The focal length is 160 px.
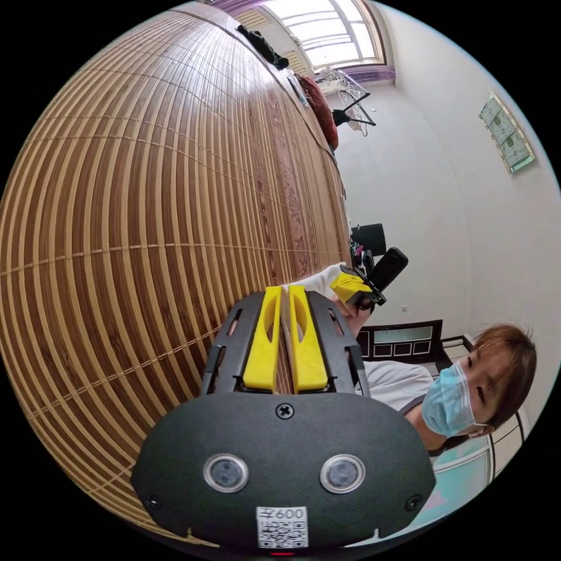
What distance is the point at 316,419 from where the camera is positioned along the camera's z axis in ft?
0.146

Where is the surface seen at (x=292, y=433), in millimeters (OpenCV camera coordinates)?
(3, 48, 41)

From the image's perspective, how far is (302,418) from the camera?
0.148ft

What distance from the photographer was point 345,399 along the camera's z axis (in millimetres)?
50

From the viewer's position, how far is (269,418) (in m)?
0.045

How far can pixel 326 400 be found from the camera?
0.166ft

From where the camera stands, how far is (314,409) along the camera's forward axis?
48 mm

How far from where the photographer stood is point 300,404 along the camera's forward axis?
50 mm

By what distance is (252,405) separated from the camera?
49mm

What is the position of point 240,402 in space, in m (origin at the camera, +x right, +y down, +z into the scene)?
(-0.016, 0.042, 0.050)

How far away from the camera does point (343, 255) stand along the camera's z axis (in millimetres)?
1030
